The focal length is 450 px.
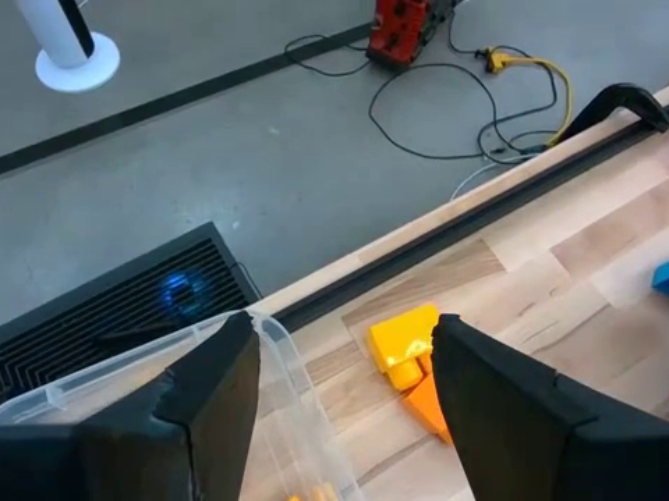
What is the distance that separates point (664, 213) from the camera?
0.510m

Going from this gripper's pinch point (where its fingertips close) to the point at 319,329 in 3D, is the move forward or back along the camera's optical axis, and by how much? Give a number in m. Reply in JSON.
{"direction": "forward", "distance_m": 0.312}

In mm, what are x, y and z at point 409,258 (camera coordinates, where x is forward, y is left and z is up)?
(449, -72, -8)

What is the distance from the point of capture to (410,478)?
0.376 metres

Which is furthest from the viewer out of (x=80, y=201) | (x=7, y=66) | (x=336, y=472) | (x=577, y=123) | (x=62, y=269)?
(x=7, y=66)

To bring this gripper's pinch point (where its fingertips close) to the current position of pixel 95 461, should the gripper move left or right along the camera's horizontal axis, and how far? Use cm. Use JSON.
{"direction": "left", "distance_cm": 2.3}

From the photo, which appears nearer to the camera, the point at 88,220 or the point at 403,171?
the point at 88,220

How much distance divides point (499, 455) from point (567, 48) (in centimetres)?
215.0

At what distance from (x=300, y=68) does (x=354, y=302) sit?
145.3cm

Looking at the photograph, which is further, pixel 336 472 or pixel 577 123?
pixel 577 123

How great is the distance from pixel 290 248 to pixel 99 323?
71.9 centimetres

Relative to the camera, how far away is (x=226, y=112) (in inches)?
62.00

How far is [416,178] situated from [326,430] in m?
1.335

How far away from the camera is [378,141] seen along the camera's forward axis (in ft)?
5.150

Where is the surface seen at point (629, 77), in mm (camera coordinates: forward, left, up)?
(1796, -1127, 665)

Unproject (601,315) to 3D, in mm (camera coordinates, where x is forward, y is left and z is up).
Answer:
(453, -259, -63)

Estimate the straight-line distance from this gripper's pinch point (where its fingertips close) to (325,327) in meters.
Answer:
0.318

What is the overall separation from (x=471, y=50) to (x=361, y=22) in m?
0.445

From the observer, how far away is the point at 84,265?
4.248 feet

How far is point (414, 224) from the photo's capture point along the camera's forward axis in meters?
0.467

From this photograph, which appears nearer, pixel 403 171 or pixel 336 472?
pixel 336 472

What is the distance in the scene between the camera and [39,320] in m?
0.699

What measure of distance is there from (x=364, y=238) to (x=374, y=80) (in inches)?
26.04

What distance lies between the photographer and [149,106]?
1560 mm

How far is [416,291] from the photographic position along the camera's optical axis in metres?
0.446

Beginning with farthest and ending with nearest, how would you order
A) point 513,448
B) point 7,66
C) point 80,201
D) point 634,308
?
point 7,66
point 80,201
point 634,308
point 513,448

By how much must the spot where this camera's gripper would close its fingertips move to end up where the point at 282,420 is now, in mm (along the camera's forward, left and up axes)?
(275, 49, -127)
